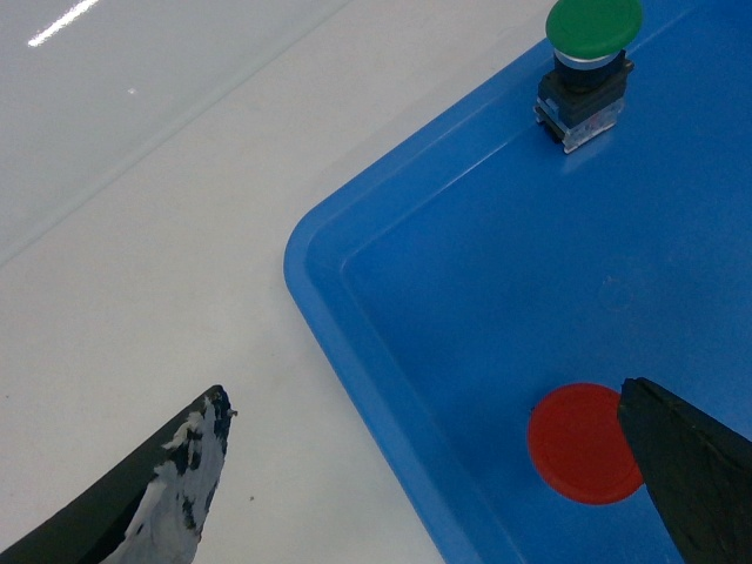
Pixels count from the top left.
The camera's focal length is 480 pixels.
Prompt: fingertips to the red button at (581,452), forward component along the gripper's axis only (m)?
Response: 0.032 metres.

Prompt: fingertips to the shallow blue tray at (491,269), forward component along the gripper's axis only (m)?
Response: 0.154 metres.

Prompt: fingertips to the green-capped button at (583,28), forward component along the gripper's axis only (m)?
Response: 0.156 metres.

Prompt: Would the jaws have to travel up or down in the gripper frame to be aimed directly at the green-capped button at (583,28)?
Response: Up.

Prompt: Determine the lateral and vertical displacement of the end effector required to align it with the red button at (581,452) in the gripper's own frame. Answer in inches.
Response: 2.2 inches right, 2.1 inches down.

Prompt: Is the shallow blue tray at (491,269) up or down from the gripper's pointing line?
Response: Down.

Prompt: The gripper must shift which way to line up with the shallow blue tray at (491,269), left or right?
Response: Right.

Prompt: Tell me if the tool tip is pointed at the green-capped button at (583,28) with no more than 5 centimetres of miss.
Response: No.

